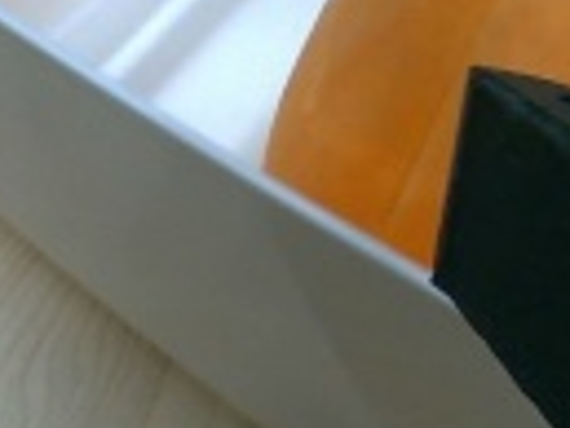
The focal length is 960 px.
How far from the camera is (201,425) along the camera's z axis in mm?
268

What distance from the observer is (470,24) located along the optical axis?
0.526 ft

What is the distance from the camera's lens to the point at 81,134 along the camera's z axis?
0.17 m

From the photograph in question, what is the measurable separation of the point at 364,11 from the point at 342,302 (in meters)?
0.06

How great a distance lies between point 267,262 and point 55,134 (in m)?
0.05

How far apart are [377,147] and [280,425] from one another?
94 millimetres

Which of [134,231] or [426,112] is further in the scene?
[134,231]

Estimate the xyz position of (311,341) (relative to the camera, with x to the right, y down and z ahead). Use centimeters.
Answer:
(0.4, 2.2, 17.0)

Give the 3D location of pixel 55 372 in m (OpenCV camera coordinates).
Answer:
(-0.066, 0.046, 0.274)

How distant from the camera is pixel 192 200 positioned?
15.4 centimetres

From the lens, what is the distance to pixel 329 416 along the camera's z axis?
0.20 metres

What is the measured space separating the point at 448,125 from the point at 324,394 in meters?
0.06

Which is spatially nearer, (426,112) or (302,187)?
(426,112)

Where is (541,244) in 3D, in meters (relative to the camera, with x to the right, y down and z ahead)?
(0.023, 0.003, 0.098)

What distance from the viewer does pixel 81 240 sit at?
0.760ft

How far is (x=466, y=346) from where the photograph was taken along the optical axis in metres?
0.12

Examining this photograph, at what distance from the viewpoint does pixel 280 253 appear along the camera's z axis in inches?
5.77

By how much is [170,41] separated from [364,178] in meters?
0.18

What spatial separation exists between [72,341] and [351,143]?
0.14 metres

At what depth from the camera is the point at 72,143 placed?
0.17 m
